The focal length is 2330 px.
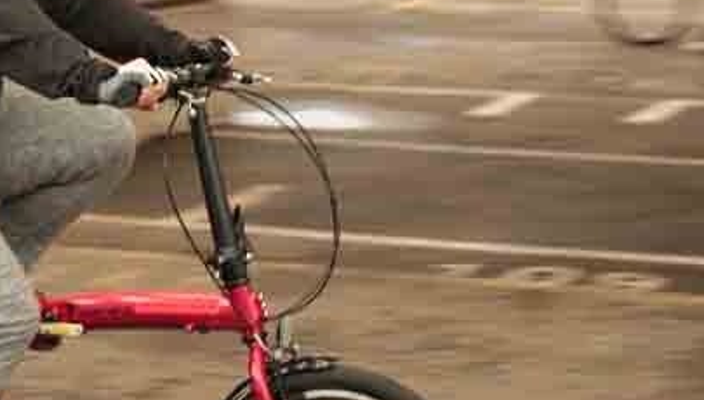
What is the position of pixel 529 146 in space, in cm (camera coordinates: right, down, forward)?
(95, -28, 1244)

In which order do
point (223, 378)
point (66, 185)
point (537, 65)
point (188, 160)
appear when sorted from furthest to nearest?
point (537, 65) → point (188, 160) → point (223, 378) → point (66, 185)

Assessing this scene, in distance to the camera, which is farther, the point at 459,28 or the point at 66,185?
the point at 459,28

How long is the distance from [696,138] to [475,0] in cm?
920

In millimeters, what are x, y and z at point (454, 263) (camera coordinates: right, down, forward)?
(408, 252, 9285)

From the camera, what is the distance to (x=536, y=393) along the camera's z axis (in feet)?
23.5

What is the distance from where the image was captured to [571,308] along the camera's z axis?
27.5ft

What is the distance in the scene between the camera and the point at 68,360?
24.4 ft

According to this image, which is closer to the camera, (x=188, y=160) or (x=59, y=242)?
(x=59, y=242)

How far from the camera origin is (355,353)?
7.69 m

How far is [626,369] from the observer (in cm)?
748

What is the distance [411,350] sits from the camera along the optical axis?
7724mm

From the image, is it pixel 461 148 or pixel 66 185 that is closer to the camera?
pixel 66 185

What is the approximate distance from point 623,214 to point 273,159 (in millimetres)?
2101

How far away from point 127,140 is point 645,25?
42.6 feet

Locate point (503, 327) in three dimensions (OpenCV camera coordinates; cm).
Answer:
(52, 44, 806)

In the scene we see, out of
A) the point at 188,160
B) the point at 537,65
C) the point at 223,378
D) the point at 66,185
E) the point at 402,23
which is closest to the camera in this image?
the point at 66,185

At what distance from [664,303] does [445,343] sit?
1.06m

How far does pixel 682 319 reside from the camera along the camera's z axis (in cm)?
823

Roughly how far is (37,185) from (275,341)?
2.13 feet

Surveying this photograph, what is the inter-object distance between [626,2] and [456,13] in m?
3.34

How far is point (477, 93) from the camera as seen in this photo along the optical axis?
1469 centimetres

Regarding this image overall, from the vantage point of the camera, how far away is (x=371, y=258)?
9.40 meters
